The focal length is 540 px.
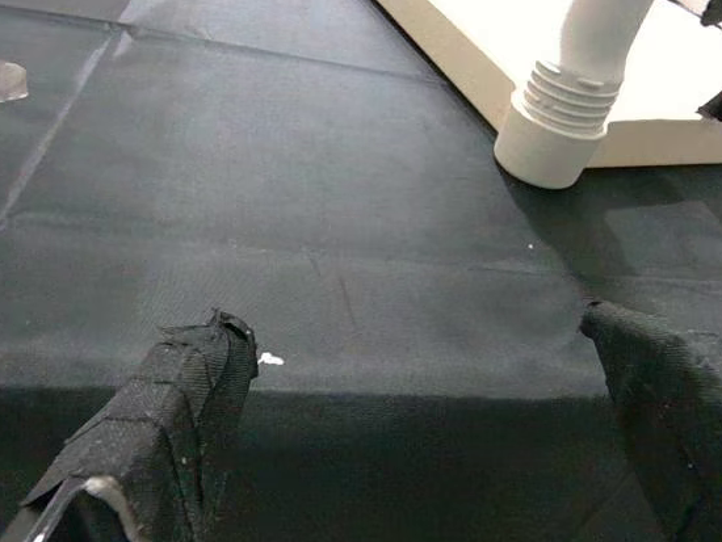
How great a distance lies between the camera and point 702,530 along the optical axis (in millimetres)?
65

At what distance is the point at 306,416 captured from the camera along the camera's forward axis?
6.73 inches

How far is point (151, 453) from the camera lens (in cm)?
6.3

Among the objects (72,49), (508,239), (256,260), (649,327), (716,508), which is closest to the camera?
(716,508)

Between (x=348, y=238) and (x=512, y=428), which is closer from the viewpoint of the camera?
(x=512, y=428)

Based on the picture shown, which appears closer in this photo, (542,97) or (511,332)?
(511,332)

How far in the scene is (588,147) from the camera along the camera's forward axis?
276 millimetres

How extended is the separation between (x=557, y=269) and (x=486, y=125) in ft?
0.455

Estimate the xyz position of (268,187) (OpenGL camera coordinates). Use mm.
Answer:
(-43, 39, -250)

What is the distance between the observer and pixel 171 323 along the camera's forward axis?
18.3cm

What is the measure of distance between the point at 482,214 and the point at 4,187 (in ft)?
0.689

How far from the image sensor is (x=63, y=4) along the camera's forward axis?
350 millimetres

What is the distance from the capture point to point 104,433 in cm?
6.4

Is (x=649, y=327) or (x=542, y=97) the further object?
(x=542, y=97)

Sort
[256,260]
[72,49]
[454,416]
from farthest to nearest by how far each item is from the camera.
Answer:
[72,49] → [256,260] → [454,416]

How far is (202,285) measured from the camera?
0.198 metres

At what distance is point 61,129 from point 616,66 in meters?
0.268

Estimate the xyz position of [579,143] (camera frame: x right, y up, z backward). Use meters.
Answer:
(0.115, 0.067, -0.273)

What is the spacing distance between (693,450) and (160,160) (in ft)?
0.784

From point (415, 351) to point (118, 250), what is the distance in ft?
0.386

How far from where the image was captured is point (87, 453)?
0.202 feet

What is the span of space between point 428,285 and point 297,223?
0.209ft

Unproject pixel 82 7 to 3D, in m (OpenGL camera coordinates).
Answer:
(-0.180, 0.171, -0.352)
